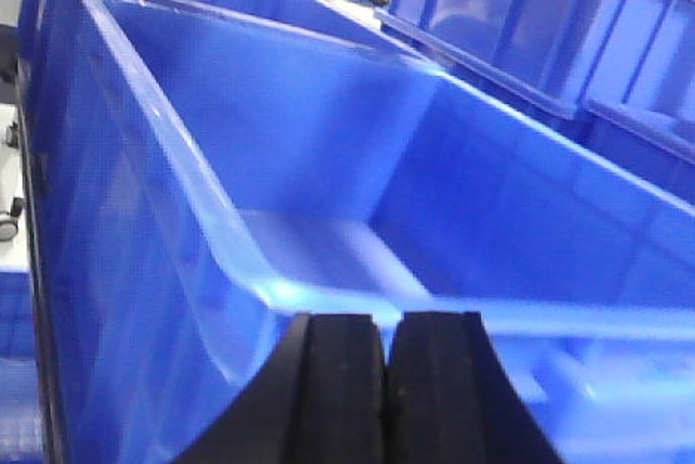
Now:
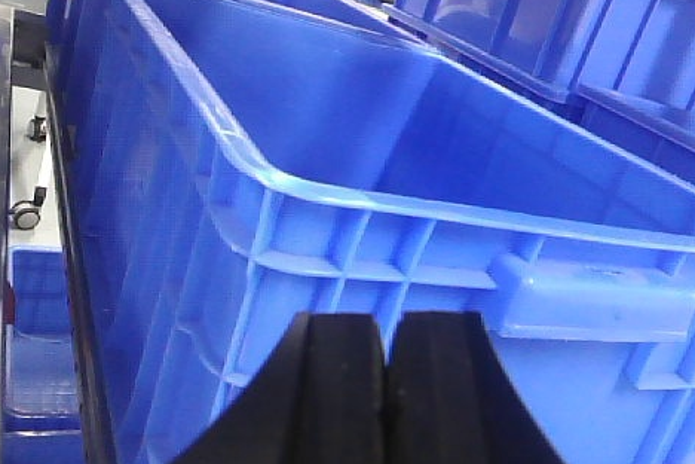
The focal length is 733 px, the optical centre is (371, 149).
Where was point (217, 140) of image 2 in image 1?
[204, 234]
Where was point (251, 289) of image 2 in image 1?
hidden
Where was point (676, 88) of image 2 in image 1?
[687, 99]
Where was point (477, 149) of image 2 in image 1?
[486, 177]
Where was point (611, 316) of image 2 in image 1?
[676, 418]
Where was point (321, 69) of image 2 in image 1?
[315, 89]
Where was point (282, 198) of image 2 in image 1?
[289, 318]
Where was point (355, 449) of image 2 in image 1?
on the gripper
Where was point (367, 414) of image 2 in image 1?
on the gripper
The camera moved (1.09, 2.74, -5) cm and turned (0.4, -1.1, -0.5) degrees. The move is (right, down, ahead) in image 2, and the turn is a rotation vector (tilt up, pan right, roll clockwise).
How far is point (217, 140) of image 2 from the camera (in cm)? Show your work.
In image 1: (204, 234)
Lens distortion: small
With the camera's turn undone = (204, 234) rotated by (-0.4, 1.1, 0.5) degrees = (218, 237)
Parallax in y = 237 - 140 = 97 px
Pixels from centre = 237 - 149 = 88 px
Depth = (focal length * move down - pixels from centre * move ahead) / parallax = (733 * 2.74 - 88 * (-5)) / 97 = (2008.42 - (-440)) / 97 = 2448.42 / 97 = 25.2 cm
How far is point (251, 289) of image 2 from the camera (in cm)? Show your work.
In image 1: hidden, so can't triangulate
Estimated depth ~ 23.6 cm
